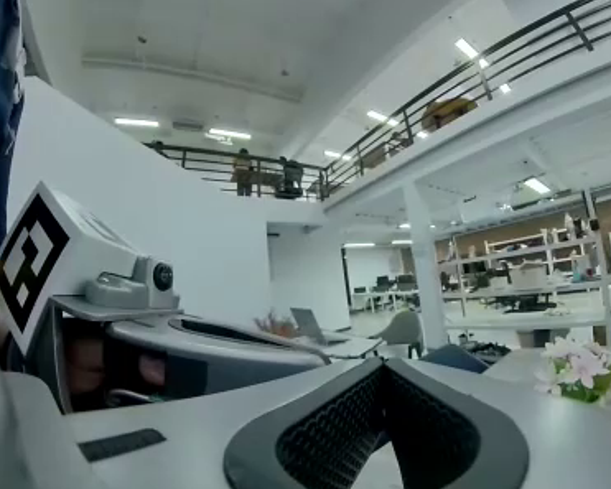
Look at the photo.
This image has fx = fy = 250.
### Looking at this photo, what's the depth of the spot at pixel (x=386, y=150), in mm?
4101

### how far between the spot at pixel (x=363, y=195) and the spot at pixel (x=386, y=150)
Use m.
0.928

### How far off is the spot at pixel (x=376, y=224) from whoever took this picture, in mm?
5535

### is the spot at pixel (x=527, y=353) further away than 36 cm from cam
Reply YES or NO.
YES.

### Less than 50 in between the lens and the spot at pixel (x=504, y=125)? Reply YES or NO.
NO.

